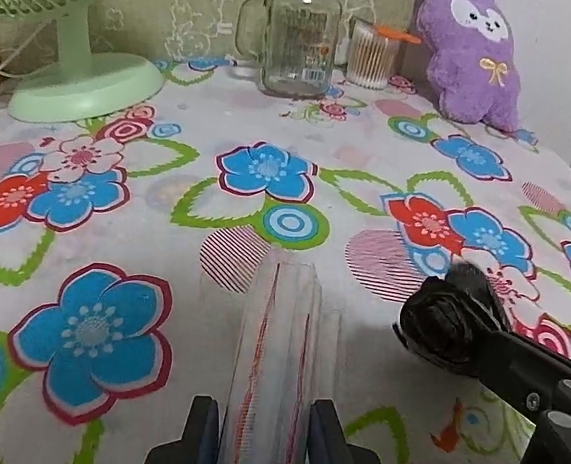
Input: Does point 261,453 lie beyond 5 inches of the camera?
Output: Nope.
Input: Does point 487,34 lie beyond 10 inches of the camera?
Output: Yep.
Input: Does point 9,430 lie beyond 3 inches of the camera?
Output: Yep.
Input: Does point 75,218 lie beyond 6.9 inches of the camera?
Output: Yep.
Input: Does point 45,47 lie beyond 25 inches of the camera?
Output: Nope.
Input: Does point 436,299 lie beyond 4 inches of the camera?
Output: Yep.
